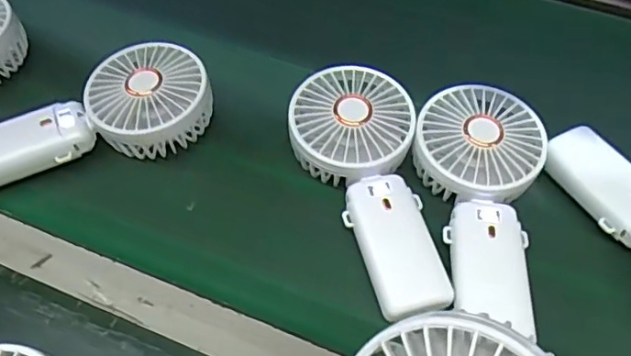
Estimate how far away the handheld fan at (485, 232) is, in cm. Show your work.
Edges: (482, 85), (471, 313)
Physical span: about 15.3 cm
Span in pixels = sqrt((482 - 471)^2 + (313 - 85)^2) = 228 px
Focal length: about 570 px
Distance = focal length * physical span / span in pixels = 570 * 15.3 / 228 = 38.2 cm
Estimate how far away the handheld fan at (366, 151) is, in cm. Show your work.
Edges: (339, 65), (405, 317)
Physical span: about 17.7 cm
Span in pixels = sqrt((405 - 339)^2 + (317 - 65)^2) = 260 px
Distance = focal length * physical span / span in pixels = 570 * 17.7 / 260 = 38.8 cm
